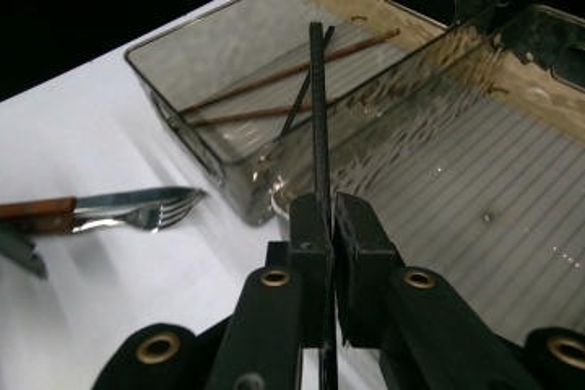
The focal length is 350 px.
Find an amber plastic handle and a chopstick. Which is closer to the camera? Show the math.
Amber plastic handle: pixel (41, 216), depth ≈ 27.5 cm
Chopstick: pixel (376, 39), depth ≈ 36.5 cm
Compare the depths: 27.5 < 36.5
Answer: amber plastic handle
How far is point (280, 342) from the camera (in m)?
0.05
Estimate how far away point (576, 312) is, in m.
0.21
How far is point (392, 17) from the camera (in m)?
0.37
